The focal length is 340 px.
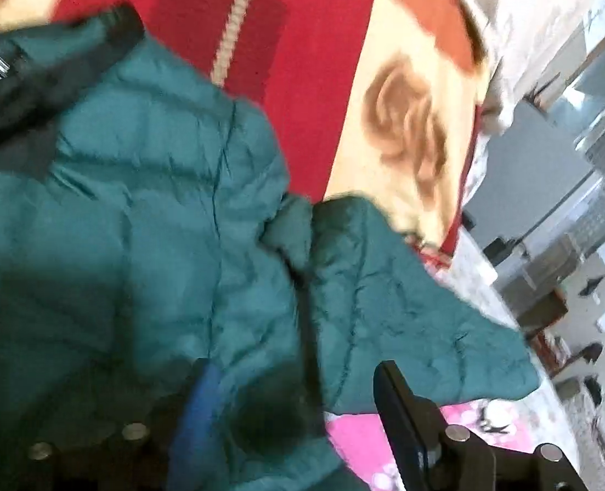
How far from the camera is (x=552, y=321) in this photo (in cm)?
273.0

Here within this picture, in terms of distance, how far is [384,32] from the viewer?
311 millimetres

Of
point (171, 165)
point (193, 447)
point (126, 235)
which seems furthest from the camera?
point (171, 165)

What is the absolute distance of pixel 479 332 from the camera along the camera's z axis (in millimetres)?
358

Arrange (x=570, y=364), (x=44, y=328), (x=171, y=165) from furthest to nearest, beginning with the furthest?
(x=570, y=364) → (x=171, y=165) → (x=44, y=328)

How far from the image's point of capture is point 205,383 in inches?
3.73

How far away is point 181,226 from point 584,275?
13.773ft

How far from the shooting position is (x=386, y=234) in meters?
0.271

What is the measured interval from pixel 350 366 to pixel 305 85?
0.769ft

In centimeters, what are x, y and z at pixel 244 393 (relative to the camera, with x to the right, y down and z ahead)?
(-3.2, 8.0, 17.0)

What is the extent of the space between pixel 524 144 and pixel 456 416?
95.8 centimetres

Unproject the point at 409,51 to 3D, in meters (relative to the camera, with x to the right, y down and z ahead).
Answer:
(0.127, -0.236, 0.344)

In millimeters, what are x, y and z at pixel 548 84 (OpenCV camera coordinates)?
(876, -617, 878)

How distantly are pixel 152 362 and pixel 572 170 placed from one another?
116.5 cm

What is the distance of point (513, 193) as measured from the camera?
901mm

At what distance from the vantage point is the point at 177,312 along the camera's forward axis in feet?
0.537

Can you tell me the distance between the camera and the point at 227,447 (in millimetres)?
143

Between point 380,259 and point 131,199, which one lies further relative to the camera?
point 380,259

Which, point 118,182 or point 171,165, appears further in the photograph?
point 171,165

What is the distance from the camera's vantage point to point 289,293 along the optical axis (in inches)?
8.14

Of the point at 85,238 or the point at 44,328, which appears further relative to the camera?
the point at 85,238

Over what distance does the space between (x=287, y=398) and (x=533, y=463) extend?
149 mm

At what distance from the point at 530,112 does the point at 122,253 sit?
47.99 inches
